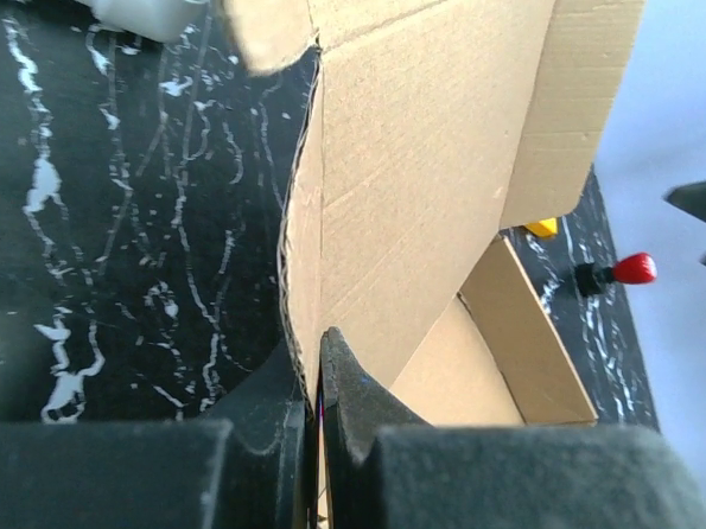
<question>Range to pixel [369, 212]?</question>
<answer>6.2 inches</answer>
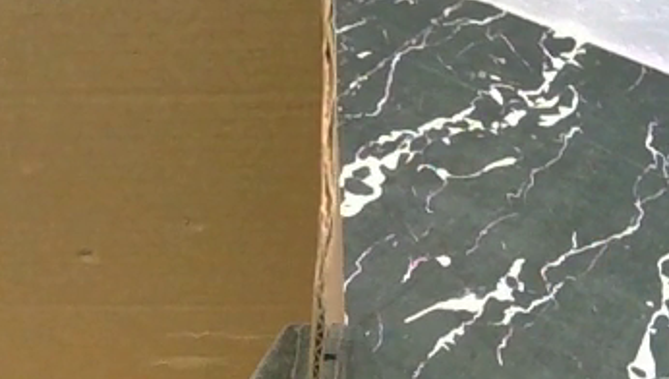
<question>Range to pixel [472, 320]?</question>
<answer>14.0 inches</answer>
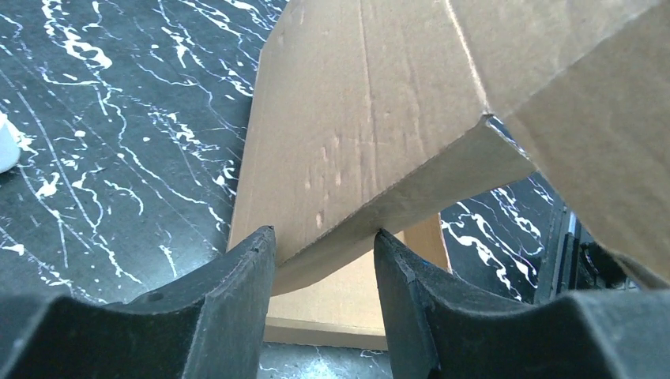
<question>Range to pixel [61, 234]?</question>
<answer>9.3 inches</answer>
